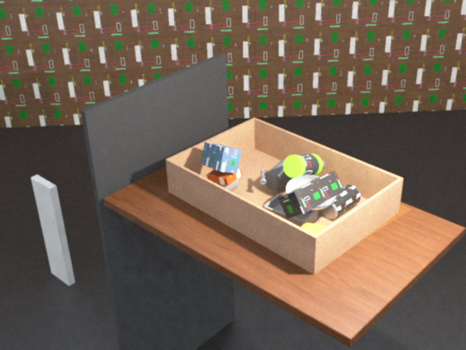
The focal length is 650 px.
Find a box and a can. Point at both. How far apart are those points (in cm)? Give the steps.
Box: at (220, 157), depth ≈ 196.1 cm
Can: at (342, 202), depth ≈ 192.2 cm
Offset across the image ≈ 38.1 cm
Depth offset = 196.1 − 192.2 = 3.9 cm
Total distance = √(offset across the image² + depth offset²) = √(38.1² + 3.9²) = 38.3 cm
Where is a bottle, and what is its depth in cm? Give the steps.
Pixel: (303, 165)
Edges: (303, 155), (305, 174)
Span in pixels = √((305 − 303)² + (174 − 155)²) = 19 px
Actual span ≈ 5.9 cm
Distance from the camera = focal length × actual span / span in pixels = 650 × 5.9 / 19 = 201.8 cm
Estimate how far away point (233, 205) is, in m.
1.876
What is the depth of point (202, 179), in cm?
193.9
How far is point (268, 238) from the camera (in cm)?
181.8
